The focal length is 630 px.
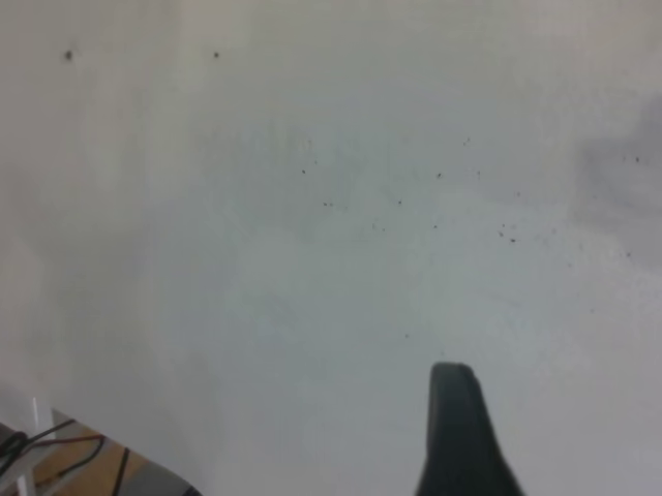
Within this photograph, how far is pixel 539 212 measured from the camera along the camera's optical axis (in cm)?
22.3

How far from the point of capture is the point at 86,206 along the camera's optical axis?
0.330m

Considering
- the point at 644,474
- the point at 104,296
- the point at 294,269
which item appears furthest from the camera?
the point at 104,296

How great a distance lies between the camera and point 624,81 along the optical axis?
0.643 feet

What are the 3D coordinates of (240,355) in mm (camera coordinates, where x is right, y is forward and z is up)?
(-43, 319, -52)

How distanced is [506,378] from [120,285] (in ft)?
0.675

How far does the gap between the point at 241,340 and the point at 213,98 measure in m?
0.119

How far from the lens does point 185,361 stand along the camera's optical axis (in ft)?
1.114

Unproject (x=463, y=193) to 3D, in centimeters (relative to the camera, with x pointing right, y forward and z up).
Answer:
(5.1, 23.3, 2.2)

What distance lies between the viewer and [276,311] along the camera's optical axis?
29.7 cm

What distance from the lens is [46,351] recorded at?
0.398m

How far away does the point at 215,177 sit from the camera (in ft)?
0.931

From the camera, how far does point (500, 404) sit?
0.259 meters

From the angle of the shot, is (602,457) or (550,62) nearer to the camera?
(550,62)

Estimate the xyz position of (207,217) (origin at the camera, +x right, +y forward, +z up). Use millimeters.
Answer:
(-55, 295, 17)

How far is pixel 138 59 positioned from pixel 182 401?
0.604 ft

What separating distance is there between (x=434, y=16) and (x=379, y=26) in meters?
0.021

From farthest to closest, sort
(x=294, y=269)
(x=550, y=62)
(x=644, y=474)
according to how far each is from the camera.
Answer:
1. (x=294, y=269)
2. (x=644, y=474)
3. (x=550, y=62)

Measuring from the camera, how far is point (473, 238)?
237 mm

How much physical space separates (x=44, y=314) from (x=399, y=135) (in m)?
0.259

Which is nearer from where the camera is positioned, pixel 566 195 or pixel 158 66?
pixel 566 195

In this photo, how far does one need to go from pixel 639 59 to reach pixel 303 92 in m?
0.118

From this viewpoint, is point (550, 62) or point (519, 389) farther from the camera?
point (519, 389)
